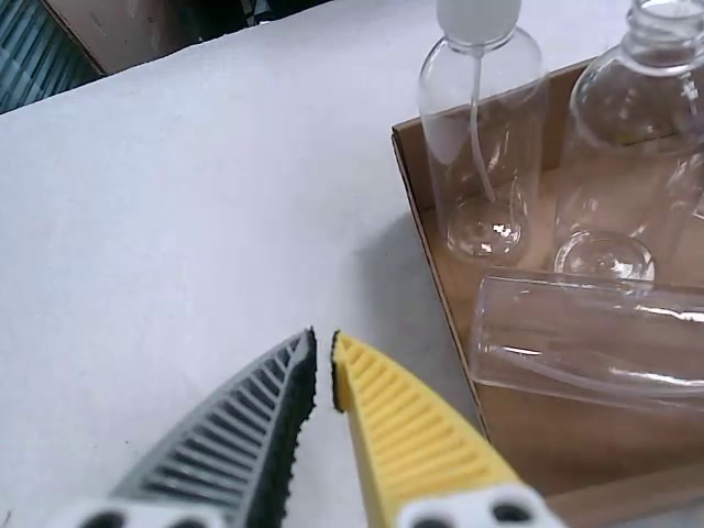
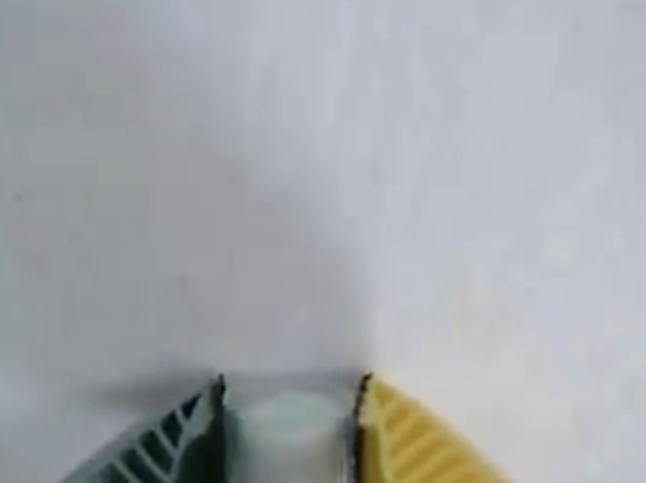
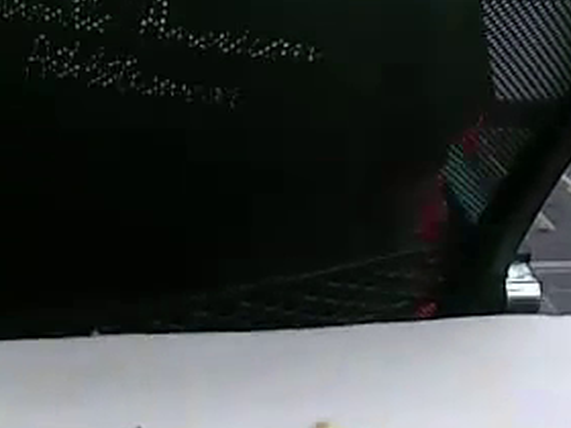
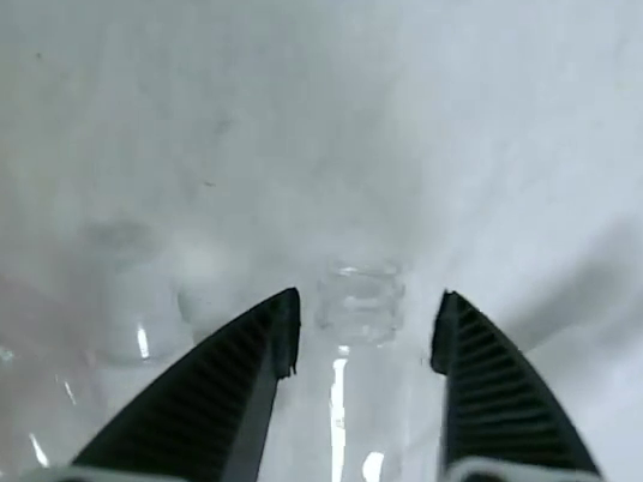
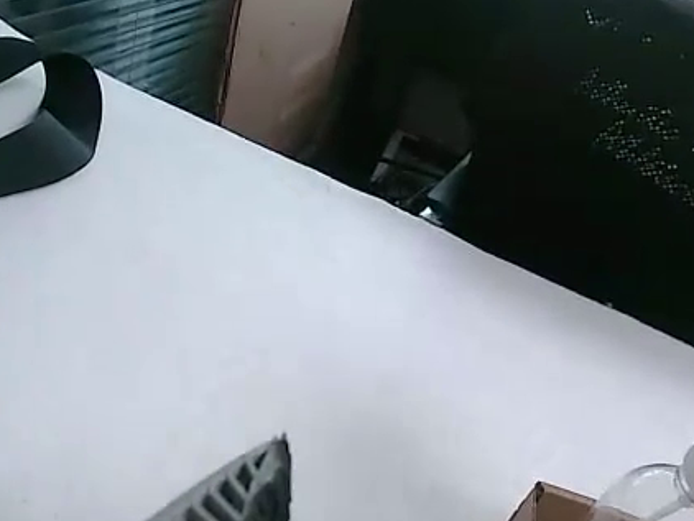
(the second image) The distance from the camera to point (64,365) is 11.9cm.
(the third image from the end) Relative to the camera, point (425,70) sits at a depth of 54.2cm.
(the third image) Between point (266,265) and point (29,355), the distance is 26.6cm.
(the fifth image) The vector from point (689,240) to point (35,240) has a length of 50.0cm.
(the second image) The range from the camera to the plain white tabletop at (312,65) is 10.8cm.
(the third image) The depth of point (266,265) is 65.5cm.
